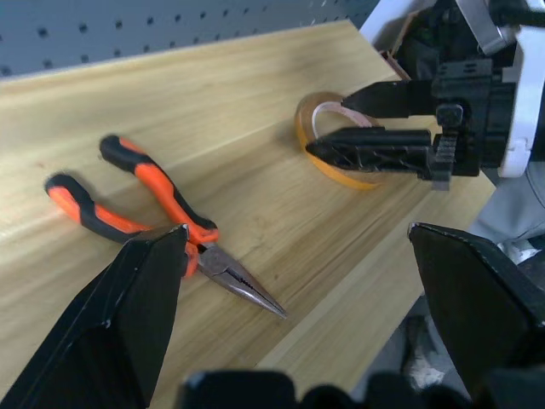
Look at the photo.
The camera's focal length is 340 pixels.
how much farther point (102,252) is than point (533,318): 5 inches
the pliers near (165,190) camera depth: 8 inches
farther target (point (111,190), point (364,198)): point (364,198)
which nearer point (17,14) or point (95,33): point (17,14)
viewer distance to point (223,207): 9 inches
